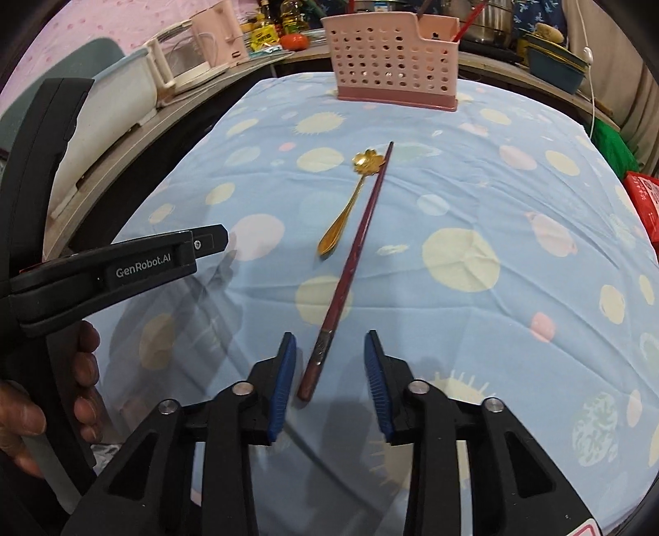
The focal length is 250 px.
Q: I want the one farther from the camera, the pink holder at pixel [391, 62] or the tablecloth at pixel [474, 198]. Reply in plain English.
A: The pink holder is further.
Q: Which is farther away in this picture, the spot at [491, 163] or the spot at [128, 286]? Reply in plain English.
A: My answer is the spot at [491, 163].
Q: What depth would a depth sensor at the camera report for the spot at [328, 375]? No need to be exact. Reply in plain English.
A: I'd say 0.13 meters.
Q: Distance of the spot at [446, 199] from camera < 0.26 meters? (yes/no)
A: Yes
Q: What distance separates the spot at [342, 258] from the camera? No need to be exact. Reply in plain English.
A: Roughly 0.17 meters from the viewpoint.
